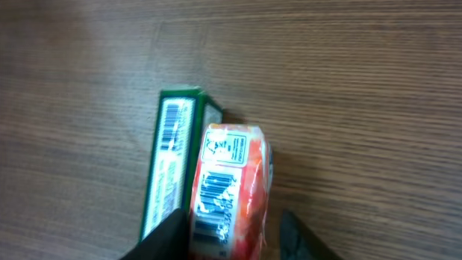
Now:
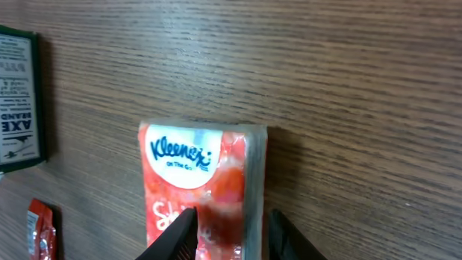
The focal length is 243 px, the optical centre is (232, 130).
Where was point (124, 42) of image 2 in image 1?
[361, 124]
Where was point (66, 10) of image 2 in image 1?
[274, 89]
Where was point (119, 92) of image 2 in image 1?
[353, 176]
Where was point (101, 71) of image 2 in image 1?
[323, 152]
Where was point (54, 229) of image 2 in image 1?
out of view
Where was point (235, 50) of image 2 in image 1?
out of view
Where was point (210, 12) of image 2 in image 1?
out of view
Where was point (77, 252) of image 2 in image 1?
out of view
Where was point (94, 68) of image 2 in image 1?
[313, 149]
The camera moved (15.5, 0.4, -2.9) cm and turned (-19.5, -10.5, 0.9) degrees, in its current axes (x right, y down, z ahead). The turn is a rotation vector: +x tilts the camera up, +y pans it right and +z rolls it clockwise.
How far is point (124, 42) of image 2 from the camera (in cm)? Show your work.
In image 1: (361, 124)
Lens distortion: small
With the camera's turn undone = (361, 124) rotated by (19.5, 10.5, -0.9) degrees = (438, 27)
Shift in x = 438 − 124 = 314 px
Pixels from centre = 438 − 232 = 206 px
Depth = (focal length × move right − pixels from centre × move ahead) / shift = (243 × 15.5 − 206 × (-2.9)) / 314 = (3766.5 − (-597.4)) / 314 = 4363.9 / 314 = 13.9 cm
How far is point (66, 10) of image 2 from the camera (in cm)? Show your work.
In image 1: (274, 89)
Lens distortion: small
With the camera's turn undone = (274, 89) rotated by (19.5, 10.5, -0.9) degrees = (330, -12)
Shift in x = 330 − 66 = 264 px
Pixels from centre = 330 − 232 = 98 px
Depth = (focal length × move right − pixels from centre × move ahead) / shift = (243 × 15.5 − 98 × (-2.9)) / 264 = (3766.5 − (-284.2)) / 264 = 4050.7 / 264 = 15.3 cm
